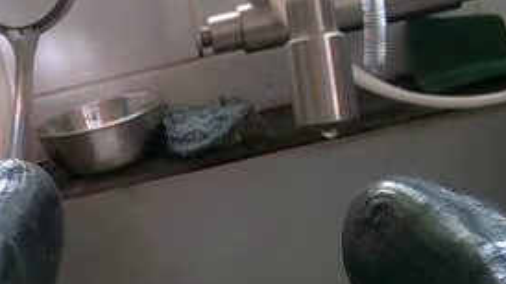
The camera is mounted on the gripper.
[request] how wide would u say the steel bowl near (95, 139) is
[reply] Approximately 7.4 cm.
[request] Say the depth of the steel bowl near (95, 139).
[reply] Approximately 45.9 cm.
